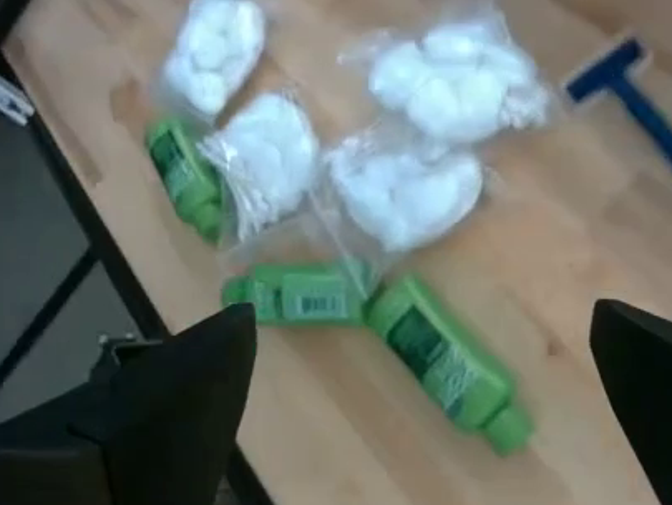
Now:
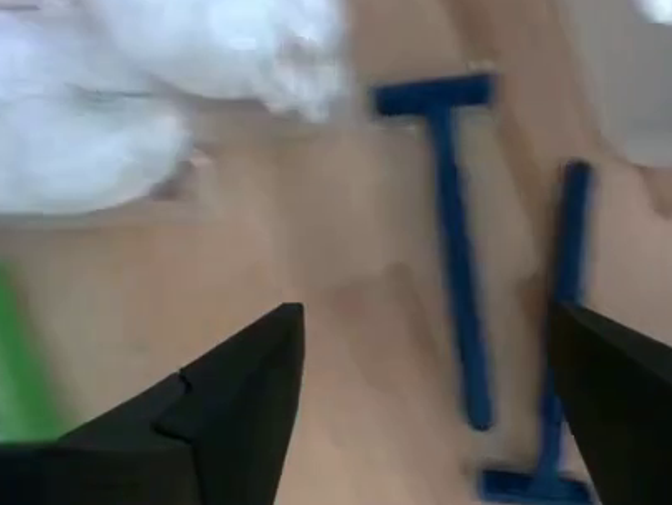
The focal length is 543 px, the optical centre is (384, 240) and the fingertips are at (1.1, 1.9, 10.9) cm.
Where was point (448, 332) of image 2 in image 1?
out of view
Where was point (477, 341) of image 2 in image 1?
out of view
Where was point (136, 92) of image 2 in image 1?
[446, 154]
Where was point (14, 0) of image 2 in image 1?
[377, 148]
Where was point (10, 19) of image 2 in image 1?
[380, 155]
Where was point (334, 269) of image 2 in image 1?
[597, 197]
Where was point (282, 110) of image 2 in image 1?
[523, 123]
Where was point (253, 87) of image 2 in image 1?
[502, 118]
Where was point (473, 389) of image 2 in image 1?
out of view
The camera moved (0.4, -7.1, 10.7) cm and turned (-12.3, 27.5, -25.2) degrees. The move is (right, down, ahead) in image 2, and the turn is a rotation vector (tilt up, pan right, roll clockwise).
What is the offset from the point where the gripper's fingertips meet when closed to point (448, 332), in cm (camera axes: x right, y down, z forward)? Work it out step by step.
In image 1: out of view, so can't triangulate
Estimated depth ≈ 18.1 cm
Right of the camera = (x - centre x) × depth / focal length = (448 - 384) × 18.1 / 543 = 2.1 cm
Down from the camera = (y - centre y) × depth / focal length = (332 - 240) × 18.1 / 543 = 3.1 cm
From the fingertips = (right, down, depth) - fingertips = (2.1, 3.1, 18.1) - (1.1, 1.9, 10.9) = (1.0, 1.2, 7.2) cm
Between the fingers? no
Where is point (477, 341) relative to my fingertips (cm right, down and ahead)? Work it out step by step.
In image 1: out of view, so can't triangulate
Estimated depth ≈ 17.3 cm
Right of the camera = (x - centre x) × depth / focal length = (477 - 384) × 17.3 / 543 = 3.0 cm
Down from the camera = (y - centre y) × depth / focal length = (341 - 240) × 17.3 / 543 = 3.2 cm
From the fingertips = (right, down, depth) - fingertips = (3.0, 3.2, 17.3) - (1.1, 1.9, 10.9) = (1.9, 1.3, 6.4) cm
Between the fingers? no
